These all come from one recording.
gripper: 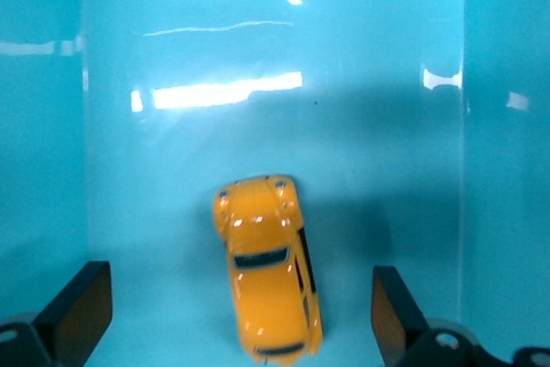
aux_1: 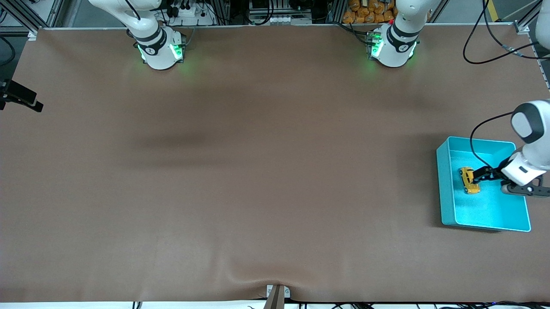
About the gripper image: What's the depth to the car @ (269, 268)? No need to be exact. 23 cm
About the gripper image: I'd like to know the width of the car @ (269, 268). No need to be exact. 4 cm
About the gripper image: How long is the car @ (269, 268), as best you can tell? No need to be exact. 10 cm
